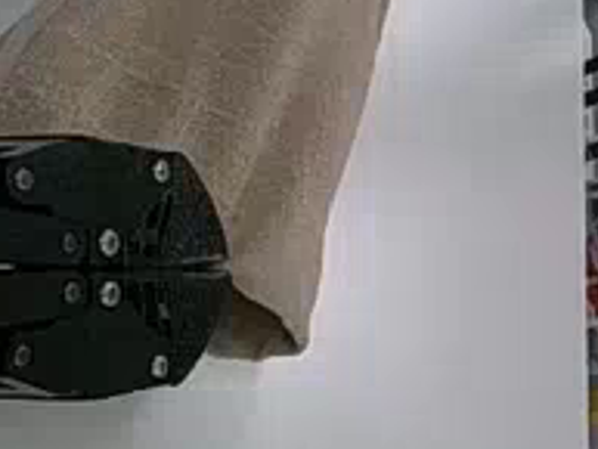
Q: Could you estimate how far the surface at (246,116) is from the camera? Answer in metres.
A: Close to 0.314 metres.
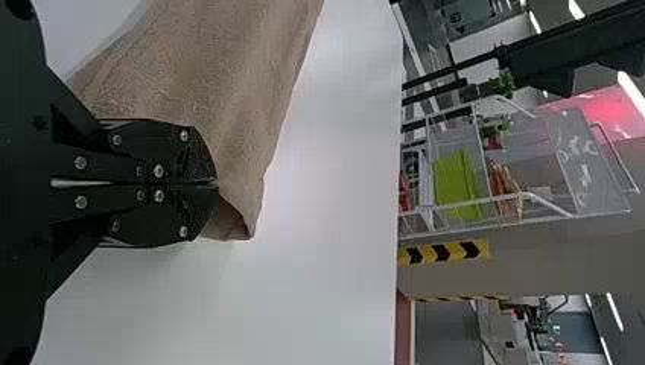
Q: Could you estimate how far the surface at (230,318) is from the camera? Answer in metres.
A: Close to 0.263 metres.
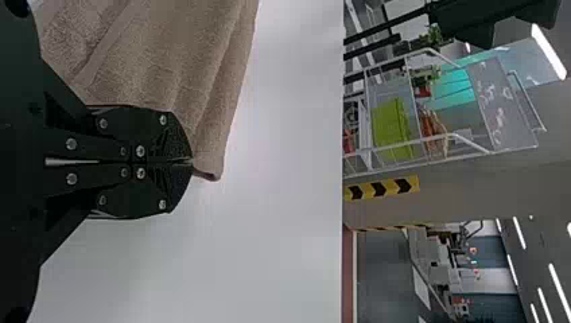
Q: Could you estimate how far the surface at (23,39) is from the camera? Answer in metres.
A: Close to 0.103 metres.
